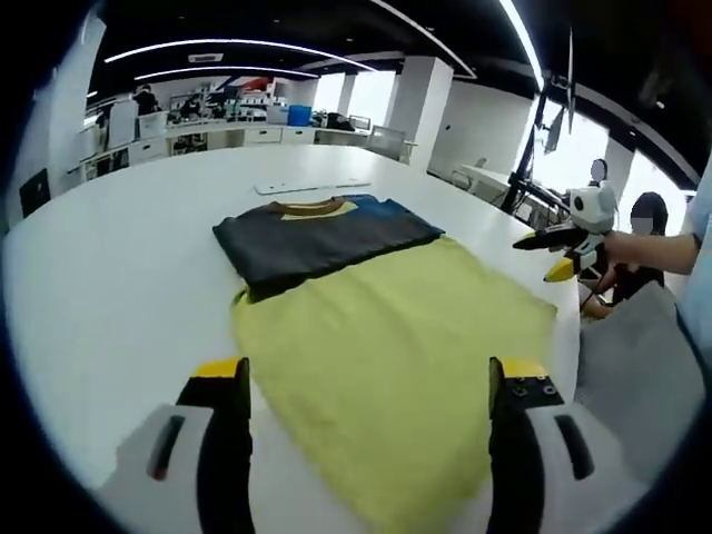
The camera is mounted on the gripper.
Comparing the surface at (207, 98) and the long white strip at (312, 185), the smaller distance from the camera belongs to the long white strip at (312, 185).
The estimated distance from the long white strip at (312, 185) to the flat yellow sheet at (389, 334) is 40 cm.
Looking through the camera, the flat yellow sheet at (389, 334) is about 20 cm away.
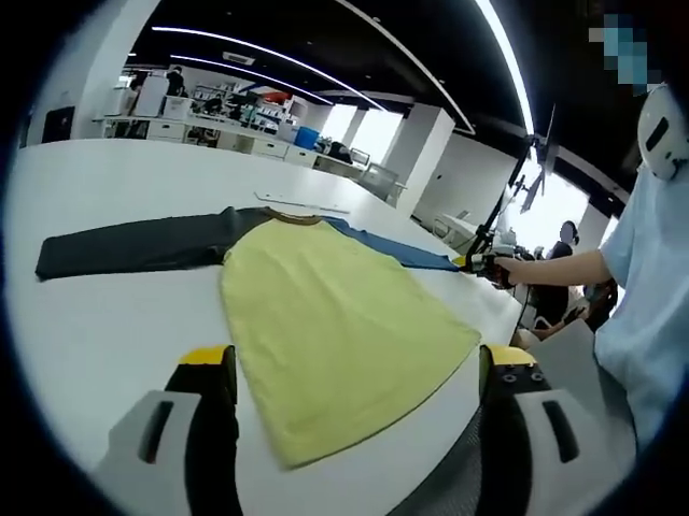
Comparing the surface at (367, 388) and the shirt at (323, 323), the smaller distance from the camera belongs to the surface at (367, 388).
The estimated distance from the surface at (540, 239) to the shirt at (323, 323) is 436 cm.
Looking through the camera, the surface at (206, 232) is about 29 cm away.
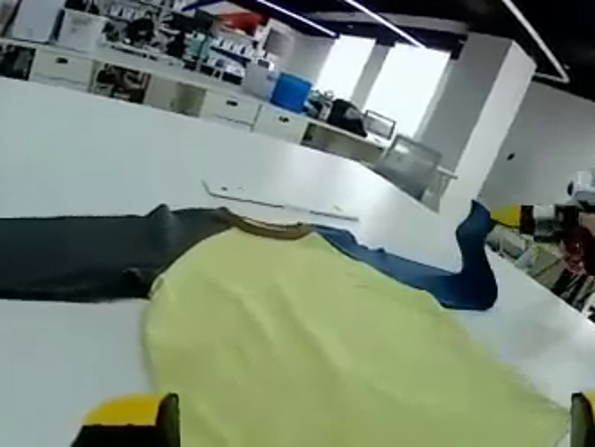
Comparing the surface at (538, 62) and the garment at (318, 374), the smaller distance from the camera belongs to the garment at (318, 374).
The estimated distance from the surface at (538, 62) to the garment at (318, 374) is 519 cm.
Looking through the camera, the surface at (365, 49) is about 566 cm away.
